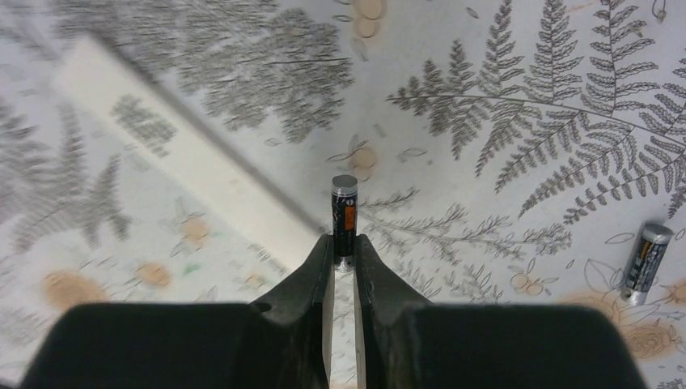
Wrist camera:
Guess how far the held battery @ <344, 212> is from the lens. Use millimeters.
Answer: 131 mm
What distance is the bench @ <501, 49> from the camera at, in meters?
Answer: 0.131 m
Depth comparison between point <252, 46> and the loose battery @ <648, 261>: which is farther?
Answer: the loose battery @ <648, 261>
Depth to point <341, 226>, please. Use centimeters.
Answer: 13.4 cm
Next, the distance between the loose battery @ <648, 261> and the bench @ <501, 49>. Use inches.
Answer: 4.8 in
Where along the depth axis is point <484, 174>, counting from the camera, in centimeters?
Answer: 15.5 cm
